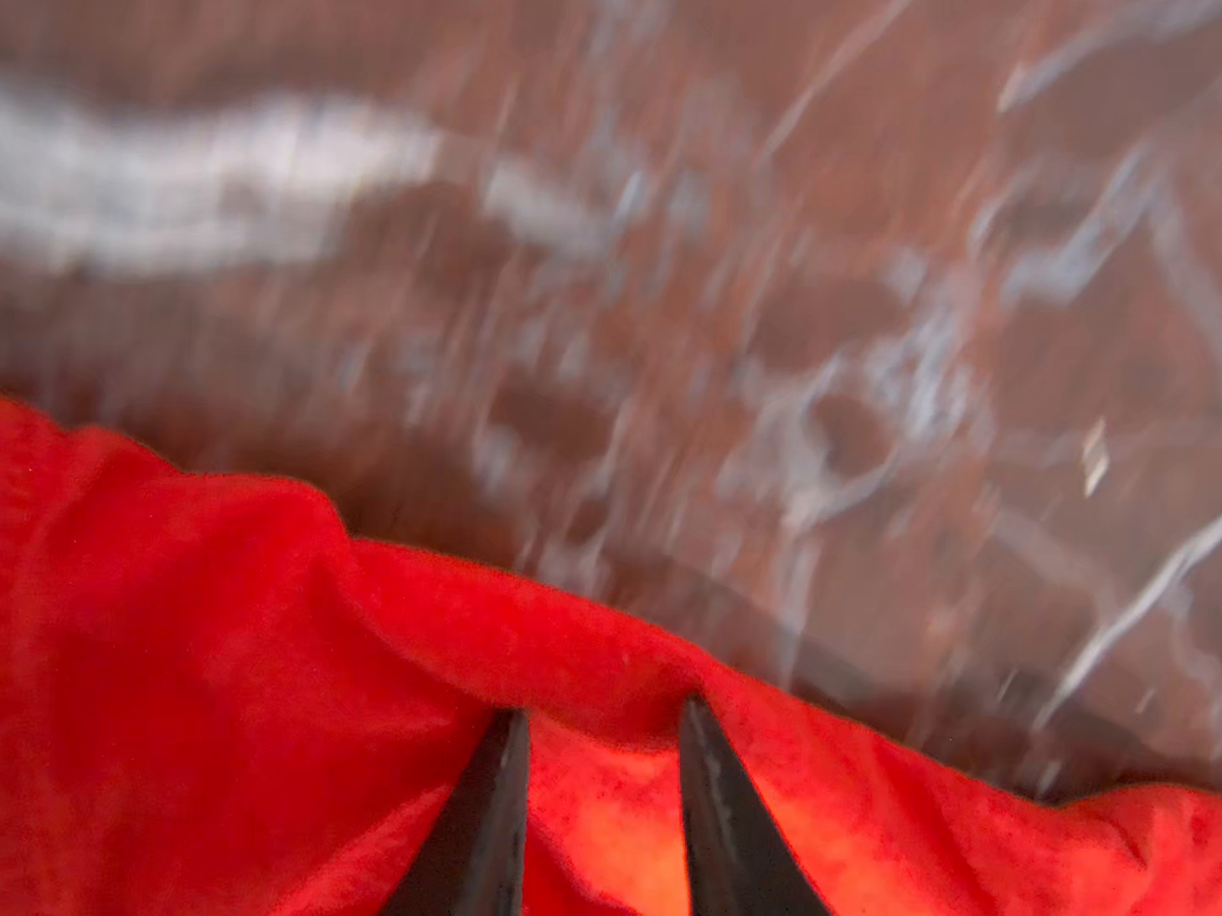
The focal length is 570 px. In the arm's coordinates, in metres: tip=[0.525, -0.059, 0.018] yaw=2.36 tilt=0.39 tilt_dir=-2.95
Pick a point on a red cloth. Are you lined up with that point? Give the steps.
Red cloth: at (32, 625)
Where the gripper would land: (597, 736)
Gap right in the picture: about -0.076 m
Gap up in the picture: about 0.028 m
Picture right, in the arm's axes = (cos(yaw), sin(yaw)) = (cos(2.36), sin(2.36)) = (-0.710, 0.704)
Picture up, in the arm's axes = (-sin(yaw), cos(yaw)) = (-0.704, -0.710)
Move = gap right * picture right + gap up * picture up = -0.076 * (-0.710, 0.704) + 0.028 * (-0.704, -0.710) = (0.034, -0.073) m
Target = tip + move = (0.525, -0.059) + (0.034, -0.073) = (0.559, -0.132) m
Length of the move = sqrt(0.034^2 + (-0.073)^2) = 0.081 m
Lined up (within 0.02 m)? 0.081 >= 0.02, so no
